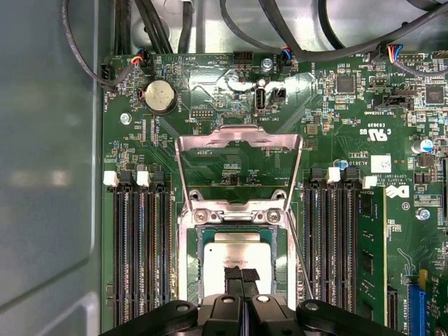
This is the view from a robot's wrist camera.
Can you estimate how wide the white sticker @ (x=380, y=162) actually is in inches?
0.5 in
